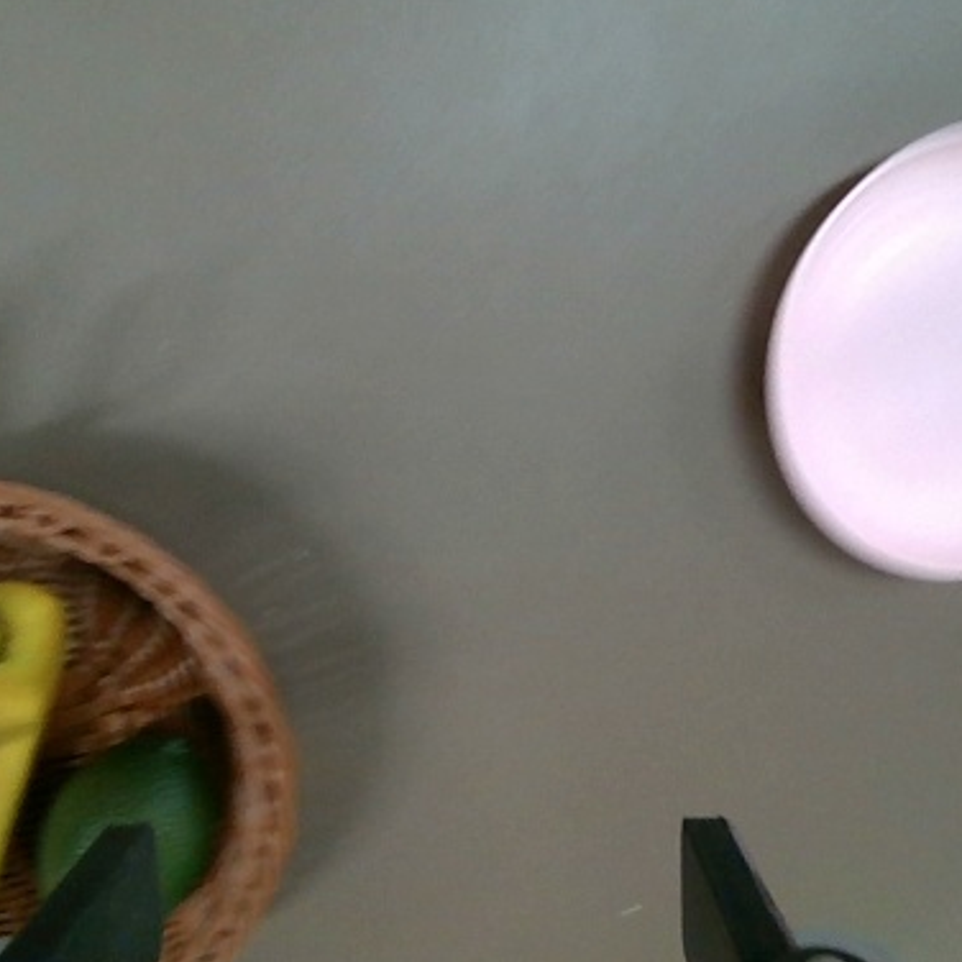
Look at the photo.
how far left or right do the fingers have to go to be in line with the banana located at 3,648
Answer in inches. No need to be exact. 6 inches left
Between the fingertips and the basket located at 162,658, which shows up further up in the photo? the basket located at 162,658
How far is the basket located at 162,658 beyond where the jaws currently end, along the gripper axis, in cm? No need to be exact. 25 centimetres
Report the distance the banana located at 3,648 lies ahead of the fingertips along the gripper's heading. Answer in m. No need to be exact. 0.16 metres
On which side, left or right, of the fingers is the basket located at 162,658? left
